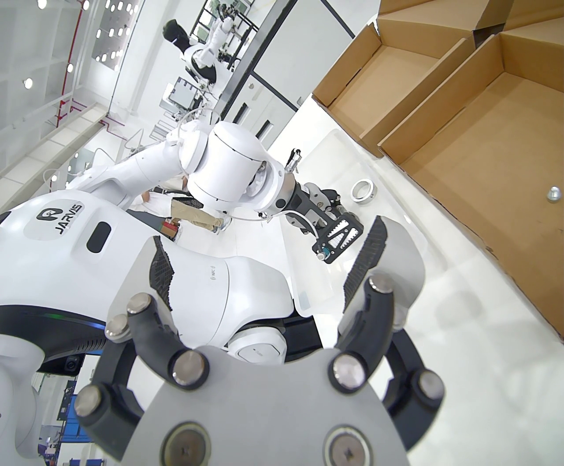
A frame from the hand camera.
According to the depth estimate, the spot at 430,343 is 25 cm from the camera.
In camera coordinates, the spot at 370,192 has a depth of 39 cm.
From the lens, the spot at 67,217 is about 33 cm away.
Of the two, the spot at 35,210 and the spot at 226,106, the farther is the spot at 226,106.
